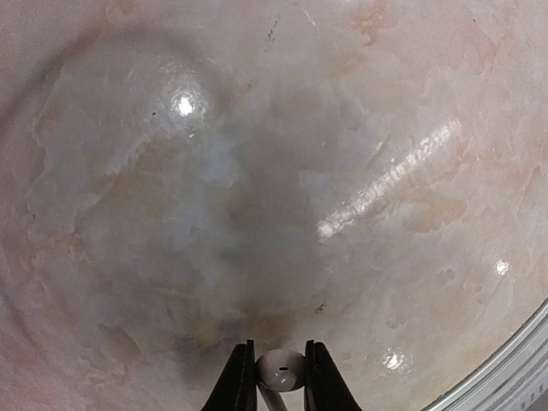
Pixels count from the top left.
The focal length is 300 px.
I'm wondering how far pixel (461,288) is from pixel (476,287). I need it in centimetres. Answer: 1.0 cm
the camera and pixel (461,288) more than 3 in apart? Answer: yep
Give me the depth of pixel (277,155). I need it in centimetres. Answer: 9.2 cm
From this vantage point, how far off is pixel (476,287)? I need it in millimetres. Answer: 114 mm
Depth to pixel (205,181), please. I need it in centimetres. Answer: 9.2 cm
